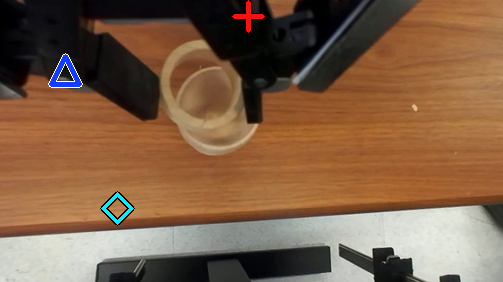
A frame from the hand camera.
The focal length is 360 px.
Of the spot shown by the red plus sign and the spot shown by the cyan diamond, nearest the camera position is the spot shown by the red plus sign.
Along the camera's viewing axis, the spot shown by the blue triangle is 11.5 cm out.
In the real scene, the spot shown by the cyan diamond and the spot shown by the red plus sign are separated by 17.5 cm, point to point.
